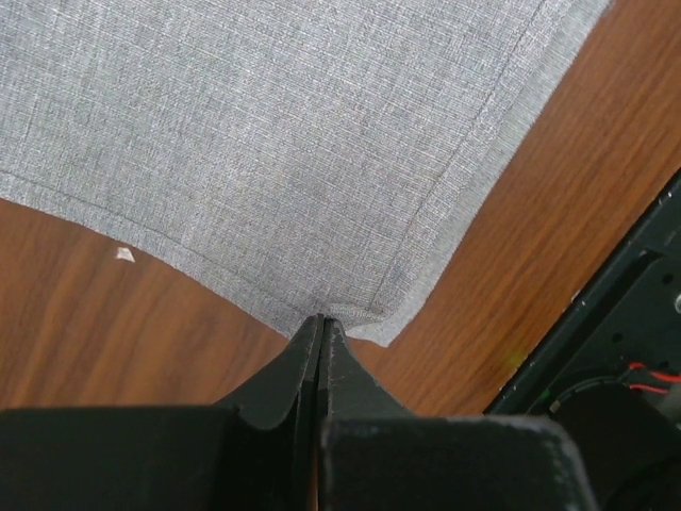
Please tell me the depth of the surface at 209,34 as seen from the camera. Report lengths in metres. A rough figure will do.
0.16 m
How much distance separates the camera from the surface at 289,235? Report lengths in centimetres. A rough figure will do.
19 cm
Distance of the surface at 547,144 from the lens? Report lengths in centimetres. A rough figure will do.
20 cm
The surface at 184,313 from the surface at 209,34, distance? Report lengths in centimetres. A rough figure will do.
13 cm
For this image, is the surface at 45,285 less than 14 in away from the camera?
yes
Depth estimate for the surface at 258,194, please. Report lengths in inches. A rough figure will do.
7 in
